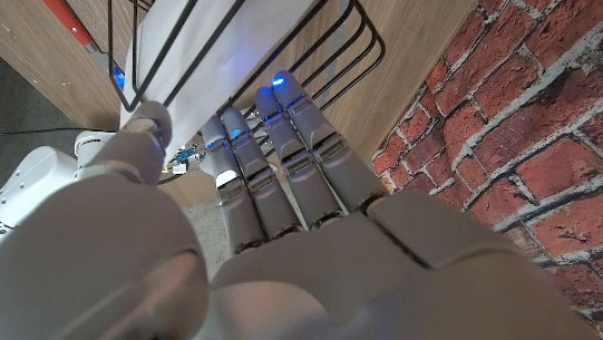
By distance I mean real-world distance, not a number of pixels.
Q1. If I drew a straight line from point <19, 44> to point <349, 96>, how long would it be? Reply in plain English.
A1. Point <19, 44> and point <349, 96> are 55.7 centimeters apart.

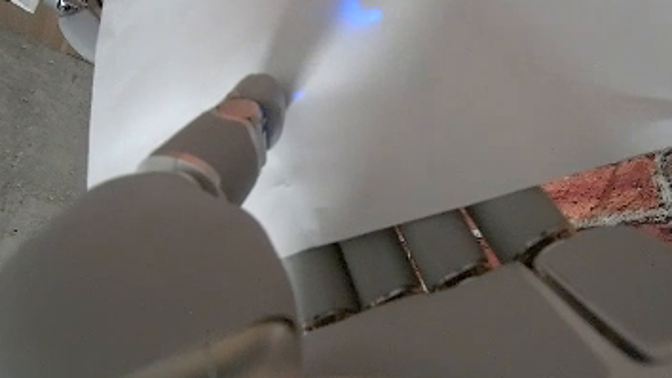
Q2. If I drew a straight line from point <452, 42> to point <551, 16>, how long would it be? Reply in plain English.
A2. Point <452, 42> and point <551, 16> are 2.6 centimeters apart.

